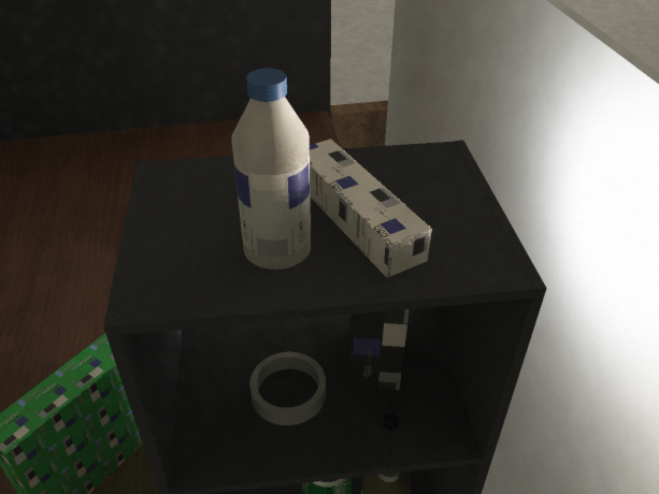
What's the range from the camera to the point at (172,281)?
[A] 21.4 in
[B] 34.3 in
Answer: A
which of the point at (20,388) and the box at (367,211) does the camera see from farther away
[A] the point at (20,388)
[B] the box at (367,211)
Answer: A
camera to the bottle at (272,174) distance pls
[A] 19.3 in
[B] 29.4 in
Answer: A
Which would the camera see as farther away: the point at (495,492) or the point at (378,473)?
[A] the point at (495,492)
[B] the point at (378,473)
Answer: A
